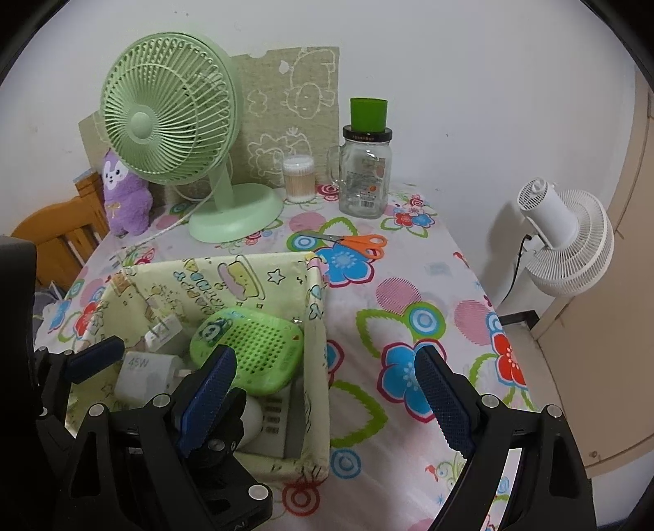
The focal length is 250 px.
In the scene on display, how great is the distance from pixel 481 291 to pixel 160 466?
1.138ft

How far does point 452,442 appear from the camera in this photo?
6.5 cm

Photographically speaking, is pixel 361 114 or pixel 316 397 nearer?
pixel 316 397

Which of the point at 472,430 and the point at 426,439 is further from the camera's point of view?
the point at 426,439

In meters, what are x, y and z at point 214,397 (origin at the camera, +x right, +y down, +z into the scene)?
(-0.044, 0.050, 0.081)

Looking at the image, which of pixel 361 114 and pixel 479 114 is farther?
pixel 479 114

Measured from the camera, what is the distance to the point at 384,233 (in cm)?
37.0

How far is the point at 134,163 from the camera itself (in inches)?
9.43

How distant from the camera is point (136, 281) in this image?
192 millimetres

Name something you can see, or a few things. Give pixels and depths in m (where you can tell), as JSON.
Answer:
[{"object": "table", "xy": [450, 295], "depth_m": 0.279}, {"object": "green desk fan", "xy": [195, 154], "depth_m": 0.247}, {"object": "glass jar", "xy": [365, 179]}, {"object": "patterned fabric box", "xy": [317, 327], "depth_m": 0.142}, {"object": "purple plush toy", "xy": [124, 197], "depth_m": 0.360}]

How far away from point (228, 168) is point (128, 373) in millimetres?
426

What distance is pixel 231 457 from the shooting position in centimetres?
7.4

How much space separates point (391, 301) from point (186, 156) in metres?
0.292

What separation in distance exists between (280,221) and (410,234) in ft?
0.669

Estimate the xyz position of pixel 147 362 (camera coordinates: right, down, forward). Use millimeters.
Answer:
(-142, 74, 153)

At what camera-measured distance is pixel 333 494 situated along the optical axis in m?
0.135

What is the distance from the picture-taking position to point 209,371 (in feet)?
0.274

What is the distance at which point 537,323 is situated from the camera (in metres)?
0.948
